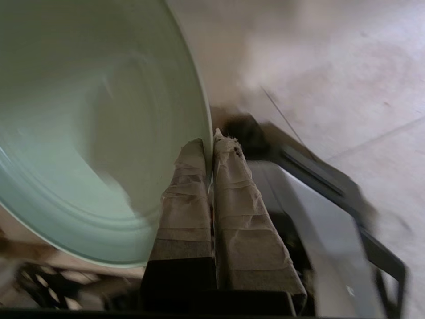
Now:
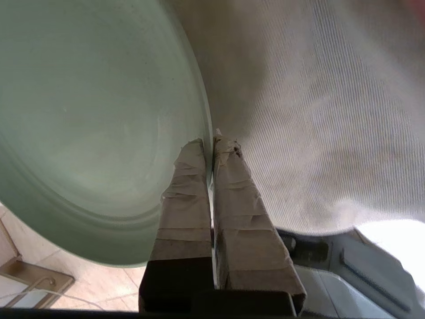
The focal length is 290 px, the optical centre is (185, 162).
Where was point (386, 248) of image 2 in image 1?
[338, 168]
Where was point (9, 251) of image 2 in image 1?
out of view
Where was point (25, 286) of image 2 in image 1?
[8, 259]
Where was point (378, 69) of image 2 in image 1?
out of view
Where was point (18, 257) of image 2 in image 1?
[0, 234]
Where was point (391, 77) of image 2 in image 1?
out of view
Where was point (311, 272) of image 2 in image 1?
[254, 168]
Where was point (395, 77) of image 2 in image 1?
out of view
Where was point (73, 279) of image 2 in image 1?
[56, 249]
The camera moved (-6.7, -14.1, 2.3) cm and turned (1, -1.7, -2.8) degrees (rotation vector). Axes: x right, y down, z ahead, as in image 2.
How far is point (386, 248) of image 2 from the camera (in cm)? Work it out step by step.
In image 1: (338, 168)
Lens distortion: small
Without the rotation = (338, 168) rotated by (-1, 1.7, 2.8) degrees = (349, 181)
Disparity in y = 181 - 248 = -67 px
Pixels from centre = 181 - 162 = 19 px
Depth = (focal length * move down - pixels from centre * move ahead) / disparity = (290 * (-14.1) - 19 * 2.3) / (-67) = (-4089 - 43.7) / (-67) = -4132.7 / (-67) = 61.7 cm
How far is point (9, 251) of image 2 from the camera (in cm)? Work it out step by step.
In image 1: out of view, so can't triangulate
Estimated depth ≈ 152.1 cm
